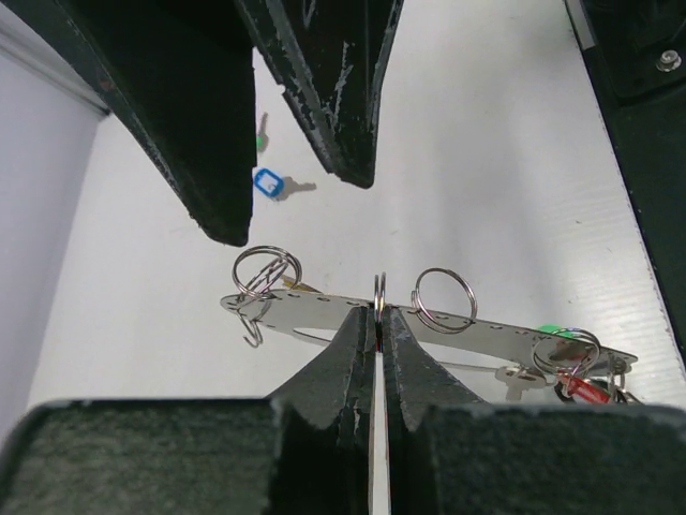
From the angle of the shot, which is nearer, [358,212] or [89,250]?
[358,212]

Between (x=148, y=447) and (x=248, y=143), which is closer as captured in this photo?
(x=148, y=447)

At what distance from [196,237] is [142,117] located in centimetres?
43.0

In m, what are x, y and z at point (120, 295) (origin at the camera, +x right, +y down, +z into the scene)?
(-0.273, 0.047, 0.598)

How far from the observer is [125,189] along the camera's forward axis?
2.287 feet

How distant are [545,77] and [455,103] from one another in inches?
2.93

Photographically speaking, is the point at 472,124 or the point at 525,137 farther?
the point at 472,124

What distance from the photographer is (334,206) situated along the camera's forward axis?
429 mm

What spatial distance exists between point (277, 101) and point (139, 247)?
254 mm

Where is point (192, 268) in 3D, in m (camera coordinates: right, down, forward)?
(-0.164, 0.012, 0.528)

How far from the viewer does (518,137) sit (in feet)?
1.12

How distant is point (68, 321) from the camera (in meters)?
0.66

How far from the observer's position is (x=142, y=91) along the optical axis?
133 millimetres

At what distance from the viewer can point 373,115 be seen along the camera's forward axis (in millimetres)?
125

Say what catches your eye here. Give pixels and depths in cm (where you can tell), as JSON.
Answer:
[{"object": "table", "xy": [482, 129], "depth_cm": 36.4}, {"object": "blue-tagged key", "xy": [268, 182], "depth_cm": 48.9}, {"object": "green-tagged key", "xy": [262, 134]}, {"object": "keyring", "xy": [473, 305]}]

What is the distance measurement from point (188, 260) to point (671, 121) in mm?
472

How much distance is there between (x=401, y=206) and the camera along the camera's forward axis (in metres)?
0.38

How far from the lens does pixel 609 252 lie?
27.5 centimetres
